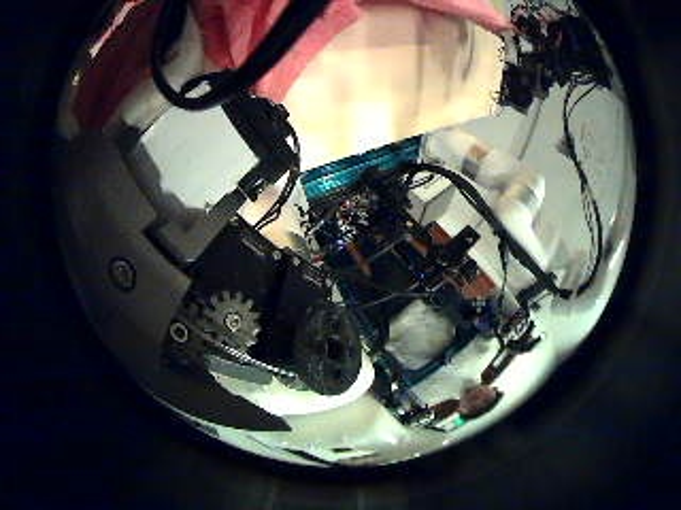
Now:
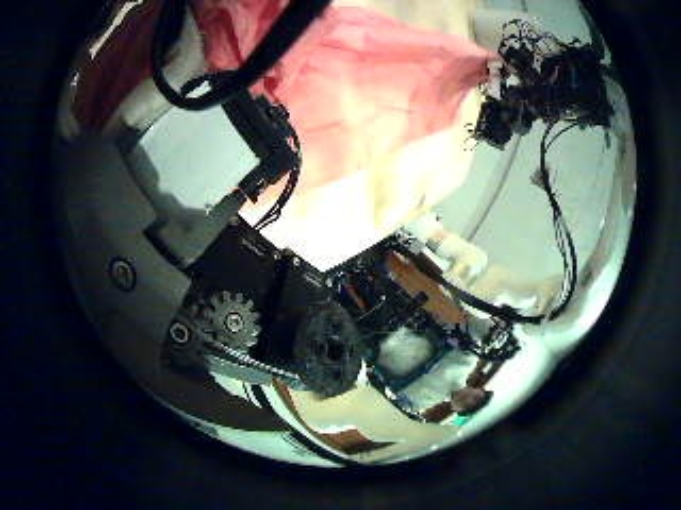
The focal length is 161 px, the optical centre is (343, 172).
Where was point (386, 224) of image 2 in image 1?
[406, 107]
